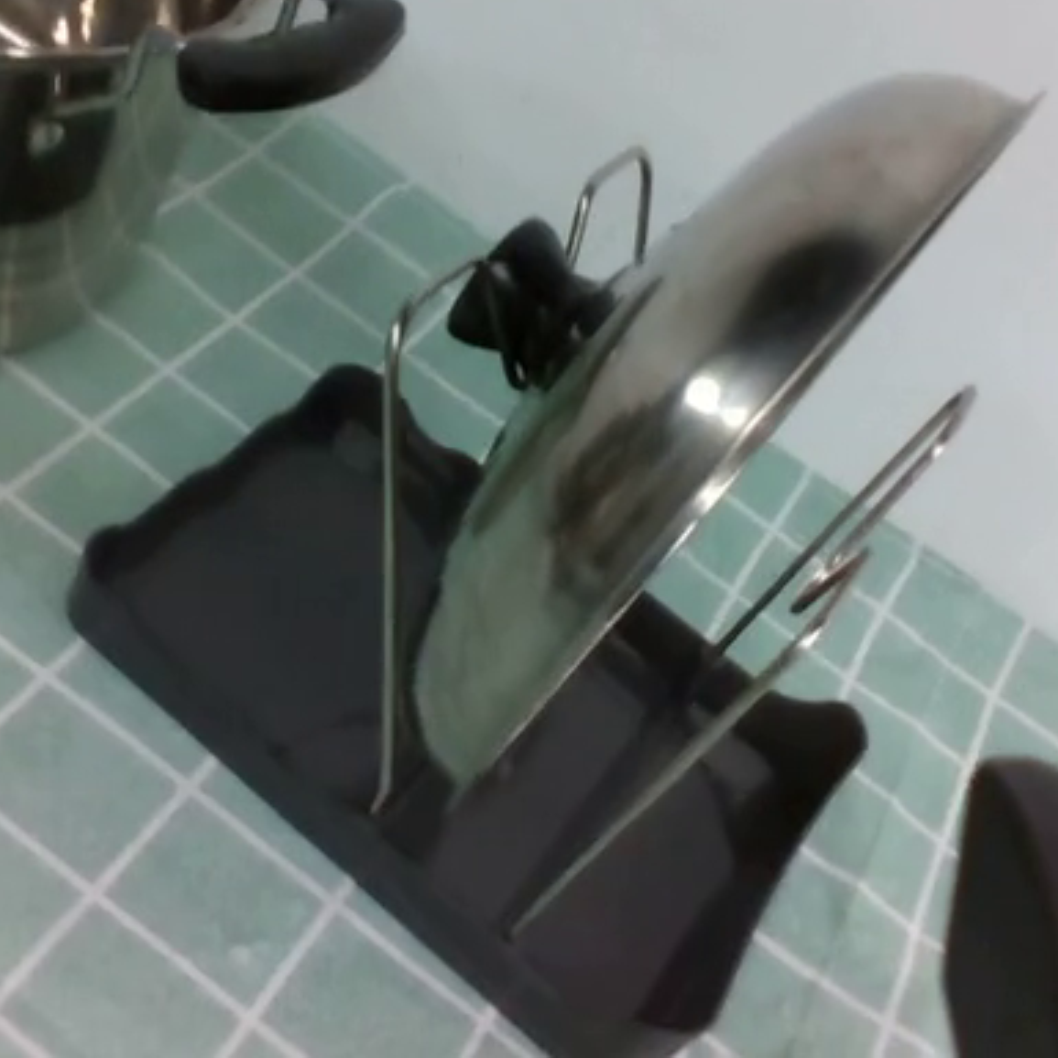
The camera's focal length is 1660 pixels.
Question: How long would the lid seen at <737, 309> be if I held it up to a ruler?
[1] 175 mm
[2] 354 mm
Answer: [1]

Question: How far away does the lid seen at <737, 309> sit from the point where this was shot?
[1] 571 mm
[2] 319 mm
Answer: [2]

